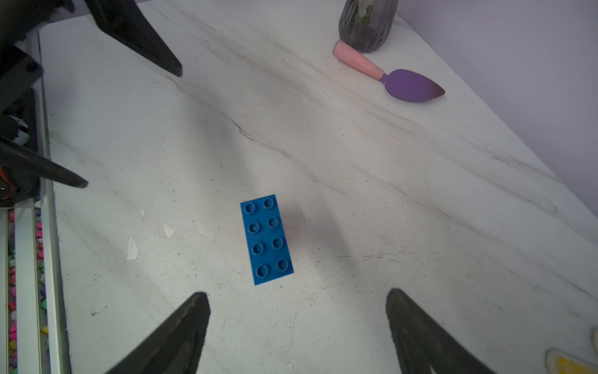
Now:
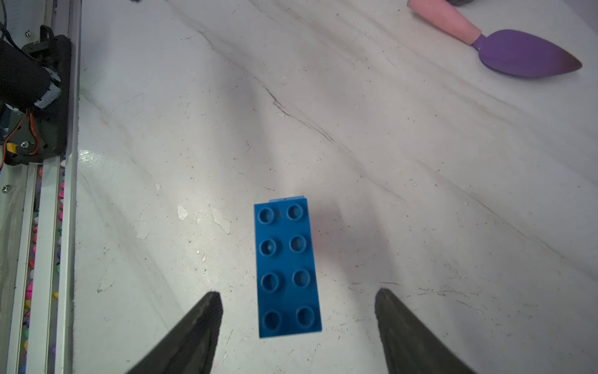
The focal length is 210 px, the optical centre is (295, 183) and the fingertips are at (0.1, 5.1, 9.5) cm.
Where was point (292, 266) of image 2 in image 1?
[270, 237]
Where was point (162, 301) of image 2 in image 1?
[159, 309]
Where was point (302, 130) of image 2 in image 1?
[265, 151]
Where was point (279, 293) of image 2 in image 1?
[264, 254]
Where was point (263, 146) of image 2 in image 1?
[234, 167]
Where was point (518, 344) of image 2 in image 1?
[430, 280]
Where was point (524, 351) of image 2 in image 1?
[435, 284]
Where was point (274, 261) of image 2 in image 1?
[258, 236]
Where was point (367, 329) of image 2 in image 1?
[331, 294]
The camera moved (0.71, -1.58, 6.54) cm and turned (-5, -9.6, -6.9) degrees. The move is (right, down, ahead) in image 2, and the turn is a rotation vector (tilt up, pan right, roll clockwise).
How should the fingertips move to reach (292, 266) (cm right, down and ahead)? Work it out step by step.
In image 1: (270, 237)
Lens distortion: small
Without the rotation = (270, 237) rotated by (5, 9.6, 6.9) degrees = (300, 216)
Parallax in y = 216 − 266 = -50 px
Pixels from centre = 216 − 183 = 33 px
Depth = (focal length × move down − pixels from centre × move ahead) / parallax = (210 × (-1.58) − 33 × 6.54) / (-50) = (-331.8 − 215.82) / (-50) = -547.62 / (-50) = 11.0 cm
Right of the camera ≈ -0.2 cm
Down from the camera ≈ 4.1 cm
Offset = (right, down, depth) − fingertips = (-0.2, 4.1, 11.0) − (0.1, 5.1, 9.5) = (-0.3, -1.0, 1.5) cm
If I closed now, would that point be between the fingertips? no
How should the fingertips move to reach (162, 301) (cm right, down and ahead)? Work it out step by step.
In image 1: (159, 309)
Lens distortion: small
Without the rotation = (159, 309) rotated by (5, 9.6, 6.9) degrees = (198, 263)
Parallax in y = 263 − 301 = -38 px
Pixels from centre = 263 − 183 = 80 px
Depth = (focal length × move down − pixels from centre × move ahead) / parallax = (210 × (-1.58) − 80 × 6.54) / (-38) = (-331.8 − 523.2) / (-38) = -855 / (-38) = 22.5 cm
Right of the camera ≈ -14.2 cm
Down from the camera ≈ 11.8 cm
Offset = (right, down, depth) − fingertips = (-14.2, 11.8, 22.5) − (0.1, 5.1, 9.5) = (-14.3, 6.7, 13.0) cm
If I closed now, would that point be between the fingertips? no
